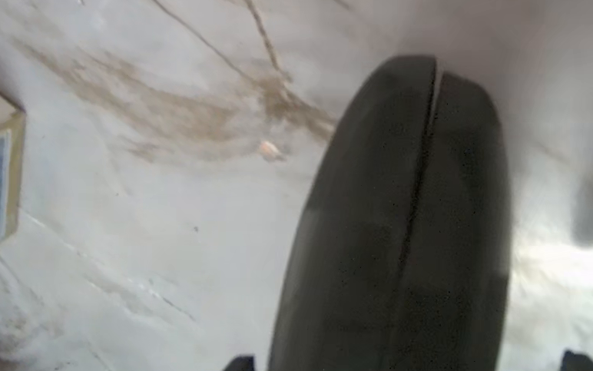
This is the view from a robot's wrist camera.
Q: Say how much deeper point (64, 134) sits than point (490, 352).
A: Around 9.3cm.
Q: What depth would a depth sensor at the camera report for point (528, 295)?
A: Around 11.4cm.
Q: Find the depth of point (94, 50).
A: Around 14.5cm.
